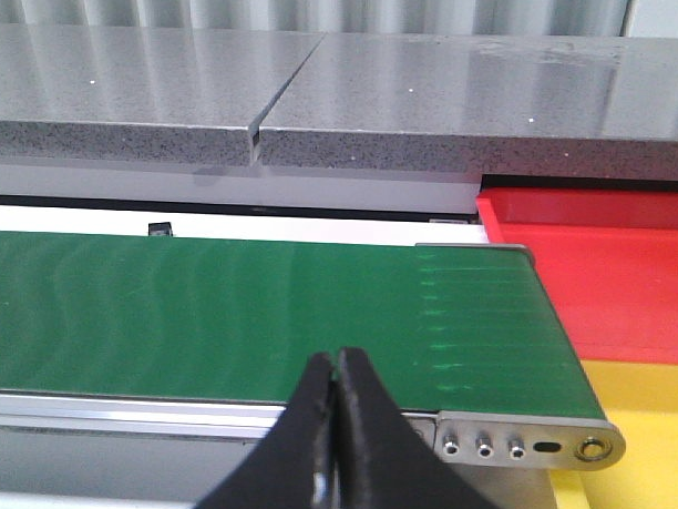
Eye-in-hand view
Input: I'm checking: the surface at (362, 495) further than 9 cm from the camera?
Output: No
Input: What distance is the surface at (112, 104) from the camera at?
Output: ~57.2 cm
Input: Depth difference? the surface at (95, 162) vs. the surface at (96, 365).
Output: ~27.9 cm
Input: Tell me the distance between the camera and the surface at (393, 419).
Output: ~8.5 cm
